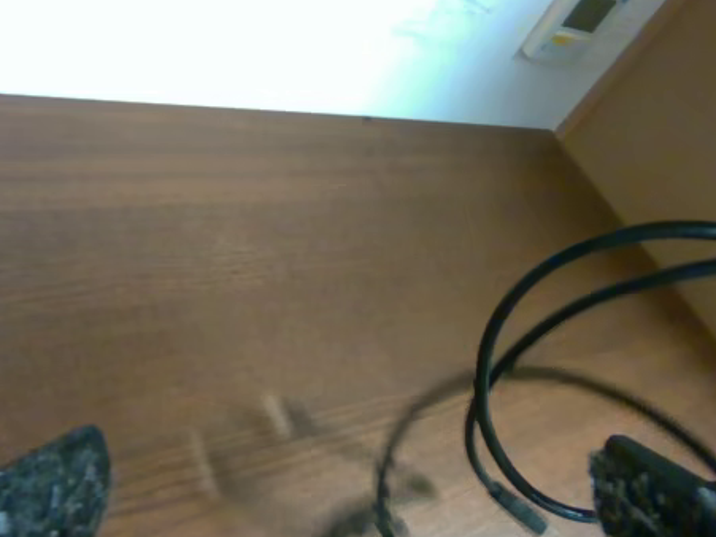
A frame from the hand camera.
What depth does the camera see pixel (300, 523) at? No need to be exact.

Pixel (300, 523) sits about 38 cm away.

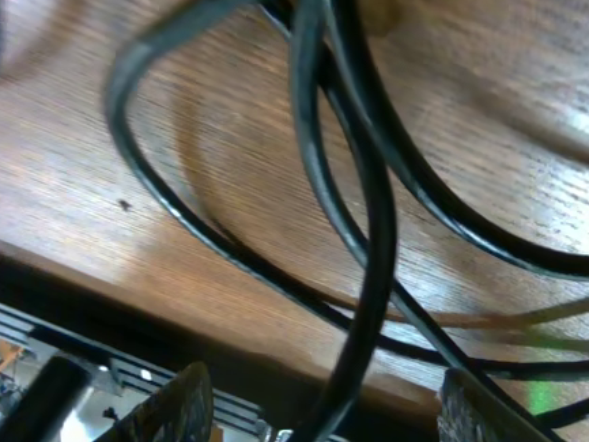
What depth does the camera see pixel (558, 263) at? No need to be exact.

Pixel (558, 263) sits about 9 cm away.

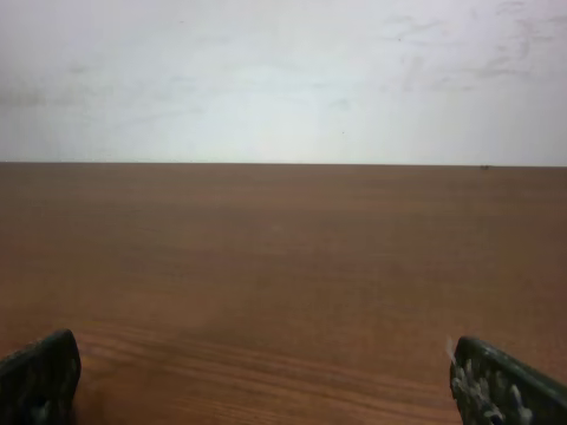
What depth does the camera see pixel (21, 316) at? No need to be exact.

Pixel (21, 316) sits about 37 cm away.

